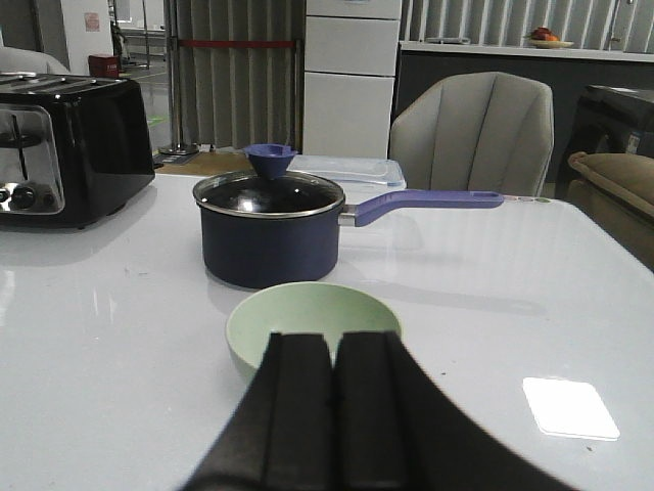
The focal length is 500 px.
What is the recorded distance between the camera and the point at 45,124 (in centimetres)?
61.2

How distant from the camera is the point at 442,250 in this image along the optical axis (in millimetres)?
679

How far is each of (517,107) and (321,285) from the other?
4.215 feet

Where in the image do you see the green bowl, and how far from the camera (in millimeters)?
(308, 315), 459 millimeters

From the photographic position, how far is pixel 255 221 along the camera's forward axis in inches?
20.02

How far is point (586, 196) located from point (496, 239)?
1177 mm

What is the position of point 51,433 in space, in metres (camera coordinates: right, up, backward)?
(-0.189, -0.139, -0.353)

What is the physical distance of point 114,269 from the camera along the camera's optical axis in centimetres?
58.2

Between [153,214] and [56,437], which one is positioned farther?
[153,214]

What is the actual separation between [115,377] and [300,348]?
0.358 meters

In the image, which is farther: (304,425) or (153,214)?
(153,214)

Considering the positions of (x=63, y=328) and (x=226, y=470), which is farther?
(x=63, y=328)

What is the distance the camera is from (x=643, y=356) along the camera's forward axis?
474mm

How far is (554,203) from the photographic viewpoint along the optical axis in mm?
896

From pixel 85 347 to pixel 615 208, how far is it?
1536 millimetres

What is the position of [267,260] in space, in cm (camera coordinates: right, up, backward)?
(-6.0, -2.8, -53.2)

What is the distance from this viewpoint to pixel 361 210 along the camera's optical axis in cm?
58.9

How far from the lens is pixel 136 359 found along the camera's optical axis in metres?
0.432
